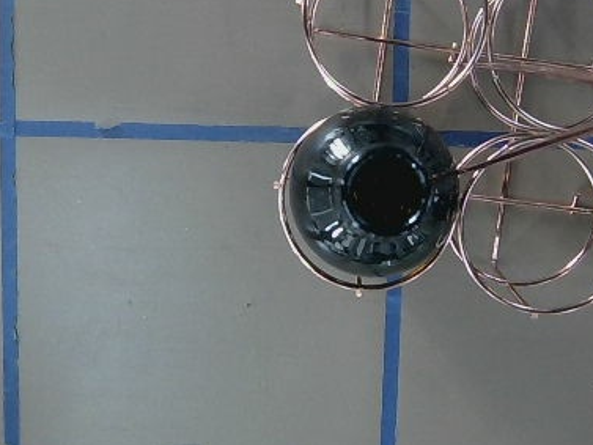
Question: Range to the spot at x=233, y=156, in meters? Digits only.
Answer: 0.461

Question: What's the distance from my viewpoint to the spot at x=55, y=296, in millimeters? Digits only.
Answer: 484

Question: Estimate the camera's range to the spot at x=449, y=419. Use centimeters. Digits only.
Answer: 47.2

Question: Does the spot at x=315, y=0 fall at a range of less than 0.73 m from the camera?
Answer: yes

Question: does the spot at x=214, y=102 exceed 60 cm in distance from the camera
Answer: no

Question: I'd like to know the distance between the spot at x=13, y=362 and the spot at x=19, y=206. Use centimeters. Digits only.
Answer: 10.1

